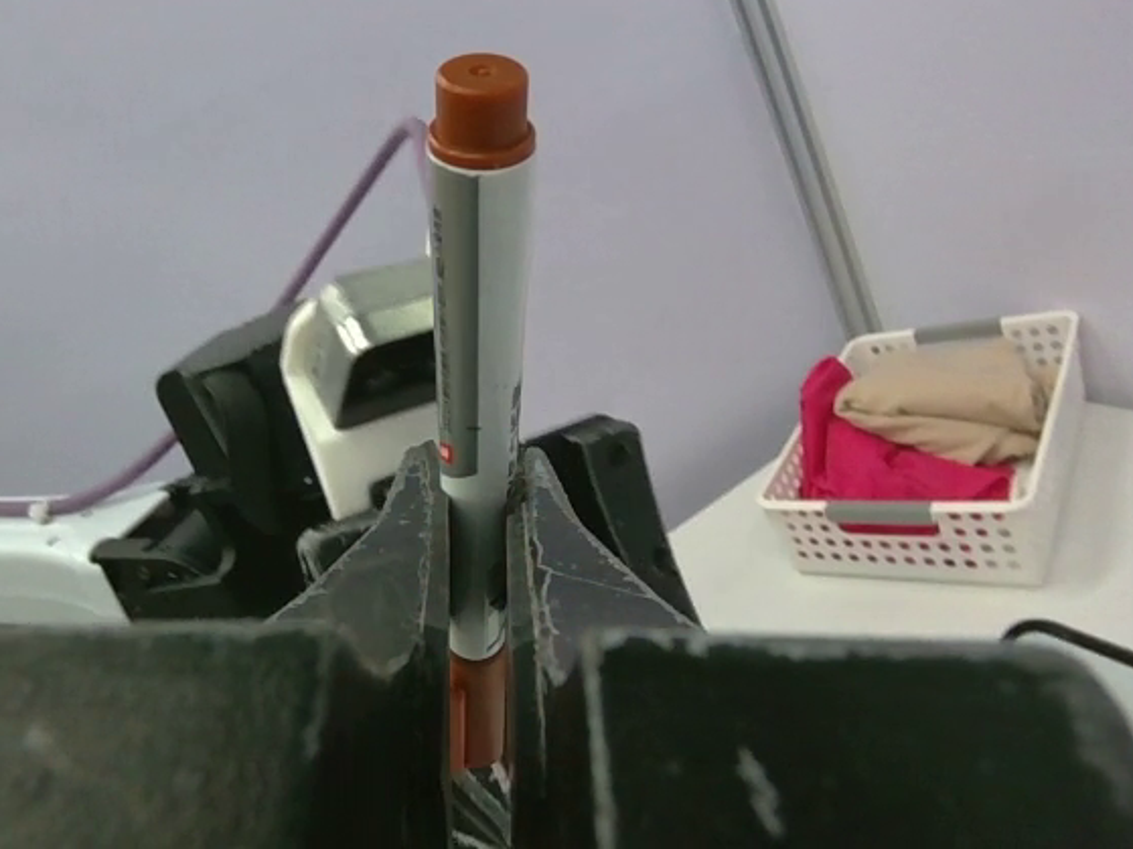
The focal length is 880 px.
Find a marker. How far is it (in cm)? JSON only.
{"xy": [483, 130], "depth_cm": 8.6}
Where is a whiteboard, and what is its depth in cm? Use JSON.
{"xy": [1075, 39], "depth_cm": 65.5}
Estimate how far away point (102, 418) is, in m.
0.731
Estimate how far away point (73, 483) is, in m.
0.730
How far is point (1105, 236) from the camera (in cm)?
71.4
